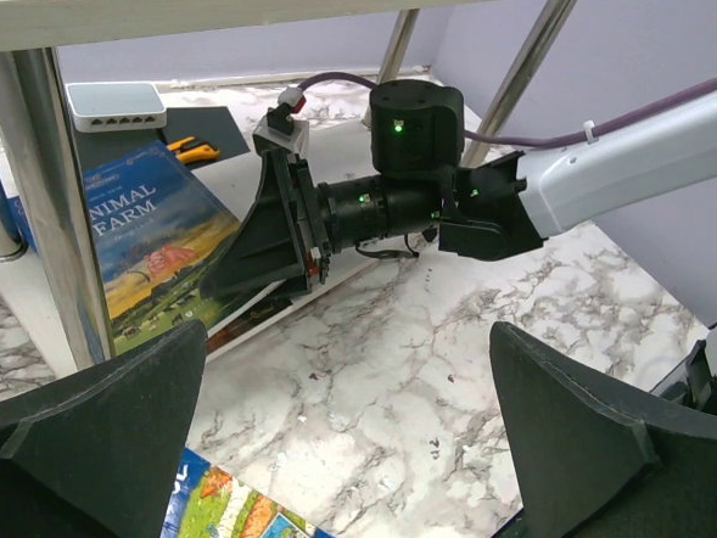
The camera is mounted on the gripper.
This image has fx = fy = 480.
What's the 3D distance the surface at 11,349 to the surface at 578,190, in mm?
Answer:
Approx. 479 mm.
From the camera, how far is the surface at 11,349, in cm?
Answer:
Approx. 41.2 cm.
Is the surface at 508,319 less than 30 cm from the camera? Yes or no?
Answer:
No.
